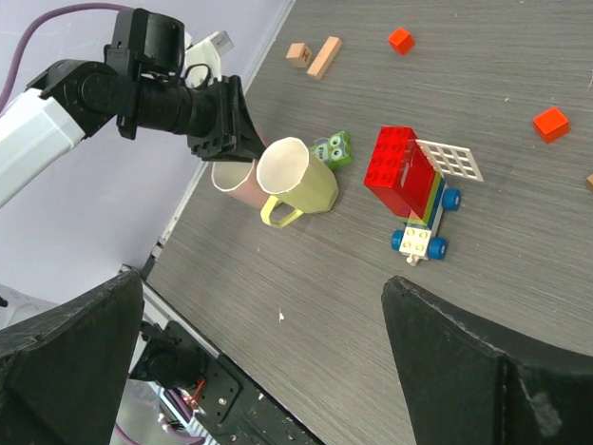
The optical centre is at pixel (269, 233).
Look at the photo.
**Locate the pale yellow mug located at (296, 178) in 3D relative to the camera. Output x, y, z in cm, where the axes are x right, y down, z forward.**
[3.5, -7.4, 55.5]

